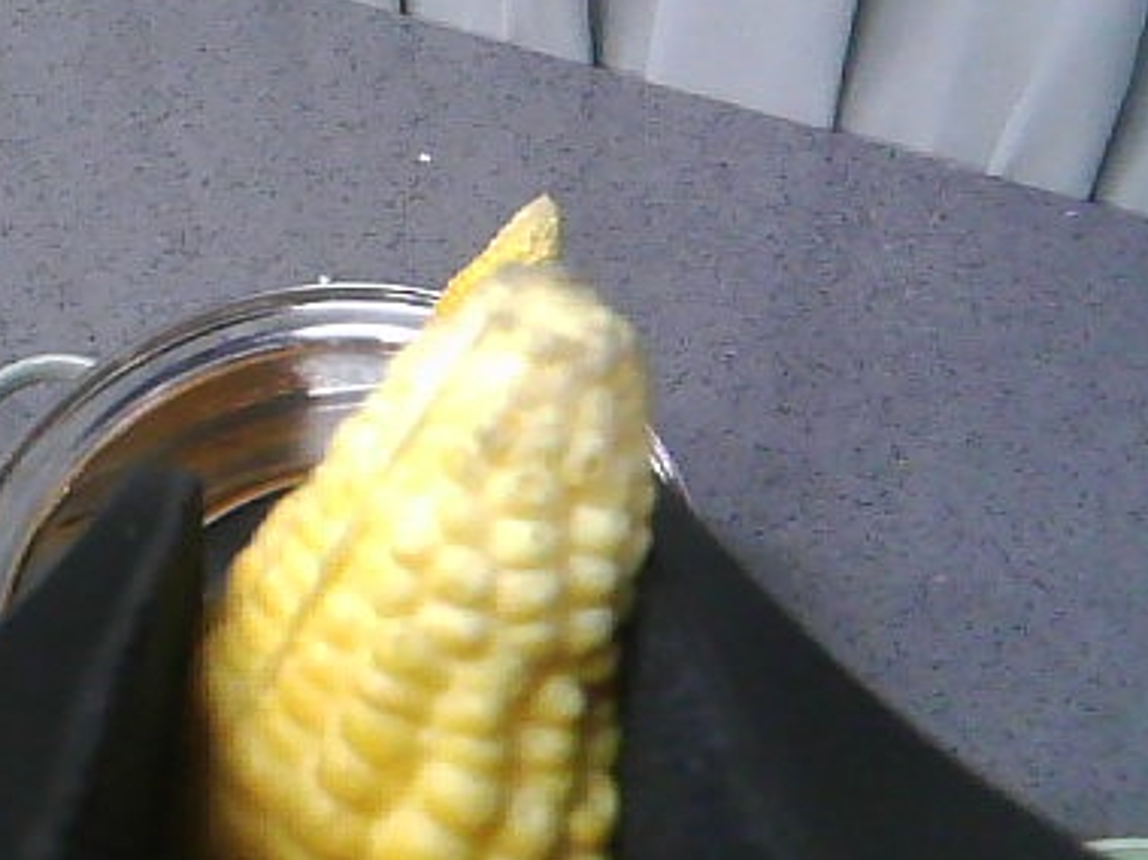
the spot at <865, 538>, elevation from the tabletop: 0.0 centimeters.
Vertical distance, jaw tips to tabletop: 42.9 centimeters.
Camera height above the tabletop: 53.6 centimeters.
